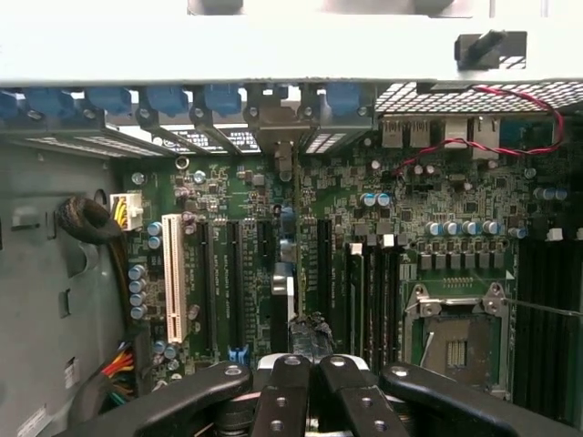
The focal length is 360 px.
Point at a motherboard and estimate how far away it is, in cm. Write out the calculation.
Location: (399, 259)
Edges: (129, 247), (517, 263)
Apparent size = sqrt((517 - 129)^2 + (263 - 247)^2) = 388 px
True size: about 27.3 cm
Depth = focal length * true size / apparent size = 360 * 27.3 / 388 = 25.3 cm
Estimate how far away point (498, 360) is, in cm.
26.0
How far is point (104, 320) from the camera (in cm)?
22.7
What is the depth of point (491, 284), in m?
0.255
